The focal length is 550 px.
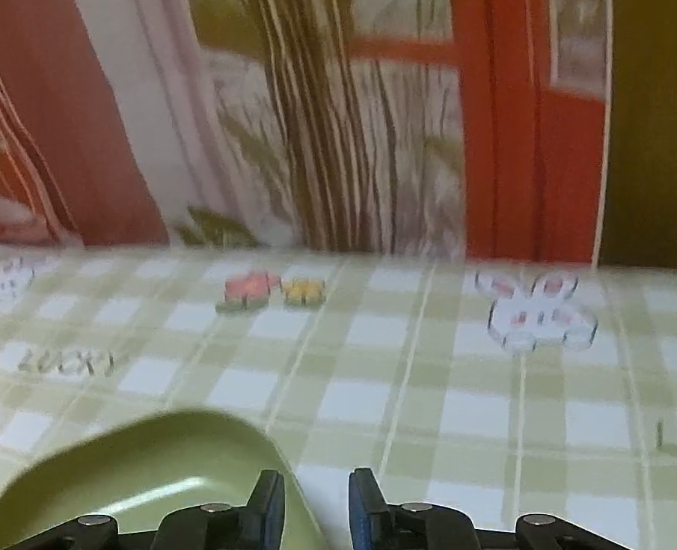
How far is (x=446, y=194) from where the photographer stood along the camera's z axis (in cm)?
43.4

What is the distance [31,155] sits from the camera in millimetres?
500

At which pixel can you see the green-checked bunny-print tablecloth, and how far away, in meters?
(565, 427), 0.270 meters

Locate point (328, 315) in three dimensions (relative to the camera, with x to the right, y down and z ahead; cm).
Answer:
(-0.7, 2.7, 37.4)

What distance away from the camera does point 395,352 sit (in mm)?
336

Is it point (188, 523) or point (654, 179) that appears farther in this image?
point (654, 179)

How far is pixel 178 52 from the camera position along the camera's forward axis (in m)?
0.411

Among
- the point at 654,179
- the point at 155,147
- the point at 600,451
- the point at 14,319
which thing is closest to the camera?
the point at 600,451

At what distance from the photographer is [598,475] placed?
24.1 cm

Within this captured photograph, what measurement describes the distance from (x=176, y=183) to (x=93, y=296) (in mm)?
133

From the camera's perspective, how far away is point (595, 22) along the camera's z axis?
1.066ft

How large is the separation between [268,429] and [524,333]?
0.168 m

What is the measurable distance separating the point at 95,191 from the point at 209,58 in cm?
19.9

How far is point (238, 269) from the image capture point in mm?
442

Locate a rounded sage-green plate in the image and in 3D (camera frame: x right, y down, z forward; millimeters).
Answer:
(161, 480), at (-84, 96, 243)

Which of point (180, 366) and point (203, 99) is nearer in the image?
point (180, 366)

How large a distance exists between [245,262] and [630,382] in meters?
0.302

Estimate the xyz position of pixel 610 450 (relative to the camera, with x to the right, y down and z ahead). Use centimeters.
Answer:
(14.0, 8.5, 25.2)

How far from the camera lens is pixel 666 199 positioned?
382 mm
